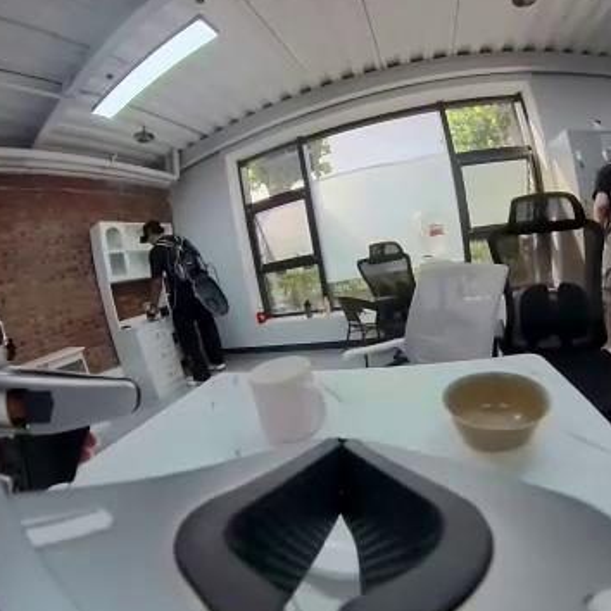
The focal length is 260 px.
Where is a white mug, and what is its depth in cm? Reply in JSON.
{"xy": [289, 397], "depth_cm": 29.8}
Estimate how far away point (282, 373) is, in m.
0.31
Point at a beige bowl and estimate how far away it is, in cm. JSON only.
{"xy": [494, 411], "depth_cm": 28.6}
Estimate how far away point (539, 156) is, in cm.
209.7
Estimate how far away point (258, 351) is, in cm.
327.4
